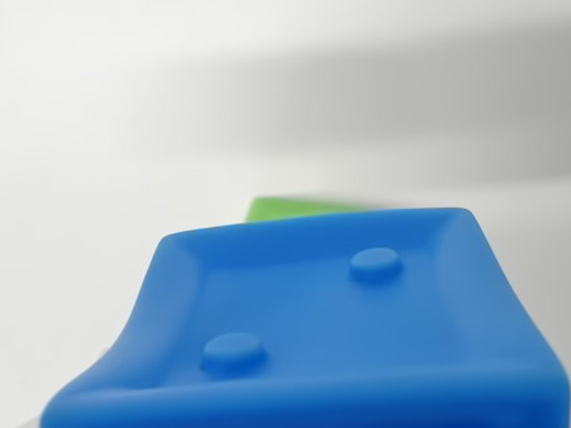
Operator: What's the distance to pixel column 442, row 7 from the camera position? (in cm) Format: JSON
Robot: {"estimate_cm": 26.7}
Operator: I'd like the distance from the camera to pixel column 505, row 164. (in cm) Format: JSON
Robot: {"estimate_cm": 28.5}
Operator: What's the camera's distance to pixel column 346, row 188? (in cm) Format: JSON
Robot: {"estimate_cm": 29.5}
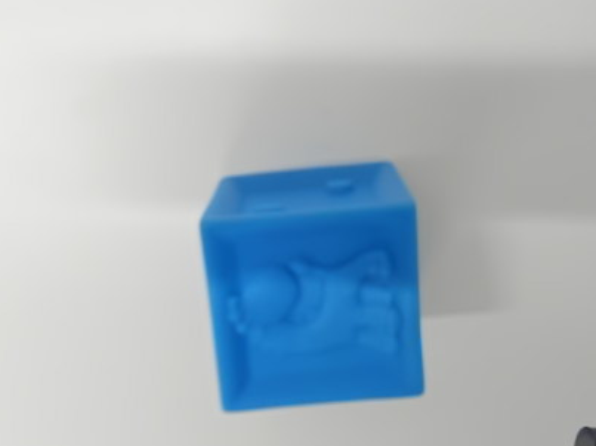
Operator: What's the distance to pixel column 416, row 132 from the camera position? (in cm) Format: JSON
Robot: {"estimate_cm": 23.1}
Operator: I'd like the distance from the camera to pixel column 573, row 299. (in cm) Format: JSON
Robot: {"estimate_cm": 24.4}
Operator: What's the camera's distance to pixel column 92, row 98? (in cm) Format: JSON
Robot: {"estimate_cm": 22.8}
